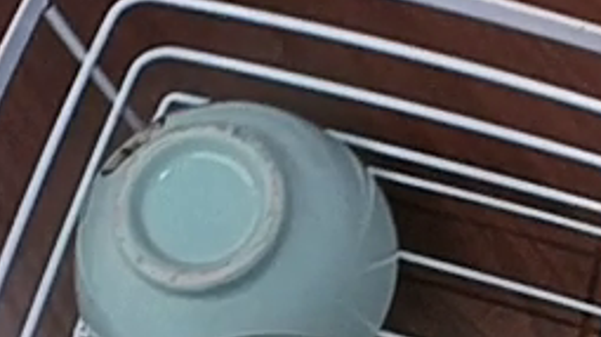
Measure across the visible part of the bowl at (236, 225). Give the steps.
Physical size ≈ 10.6 cm
Edges: (76, 260), (388, 211)
Apparent size = √((388 - 76)² + (260 - 211)²) = 316 px
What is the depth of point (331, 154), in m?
0.265
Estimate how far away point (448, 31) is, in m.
0.348
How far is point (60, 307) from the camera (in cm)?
31.7
